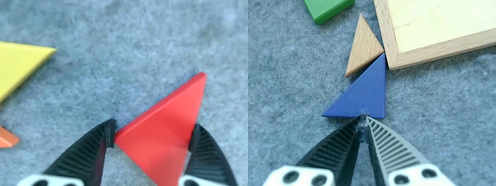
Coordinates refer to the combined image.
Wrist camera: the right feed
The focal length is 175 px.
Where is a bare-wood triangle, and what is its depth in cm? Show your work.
Pixel: (363, 47)
Endpoints: (352, 44), (383, 52)
Size in pixels = sqrt((383 - 352)**2 + (52 - 44)**2) = 32 px
Real size ~ 2.3 cm
Depth = focal length * real size / size in pixels = 175 * 2.3 / 32 = 12.6 cm
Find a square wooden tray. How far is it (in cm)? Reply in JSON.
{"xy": [434, 50], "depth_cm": 11.6}
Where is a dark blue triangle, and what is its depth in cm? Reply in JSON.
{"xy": [362, 96], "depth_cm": 12.2}
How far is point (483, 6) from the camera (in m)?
0.119
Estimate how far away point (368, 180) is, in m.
0.128
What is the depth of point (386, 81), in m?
0.130
